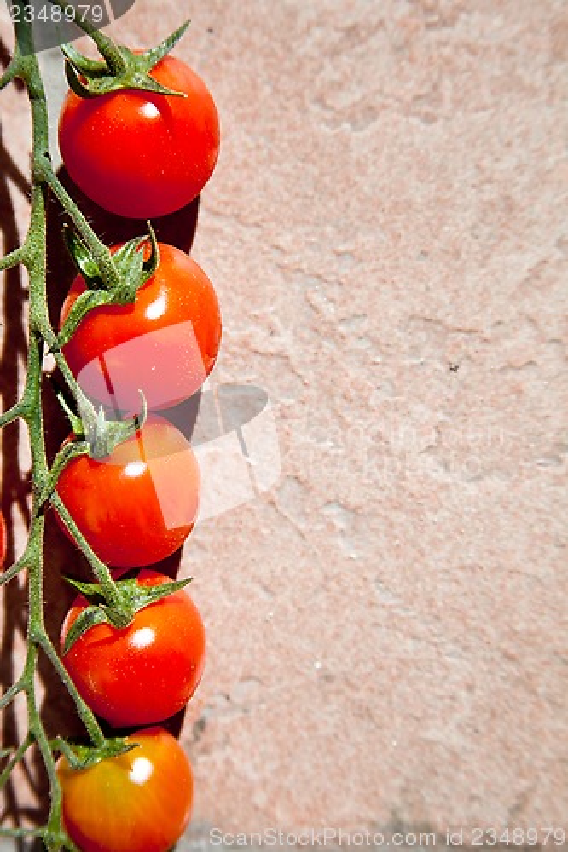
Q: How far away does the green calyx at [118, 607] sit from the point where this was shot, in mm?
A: I'd say 238 mm.
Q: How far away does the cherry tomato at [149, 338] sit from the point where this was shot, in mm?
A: I'd say 233 mm.
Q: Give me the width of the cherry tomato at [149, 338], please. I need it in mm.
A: Roughly 27 mm.
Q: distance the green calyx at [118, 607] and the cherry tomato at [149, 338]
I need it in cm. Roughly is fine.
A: Estimated: 5 cm.
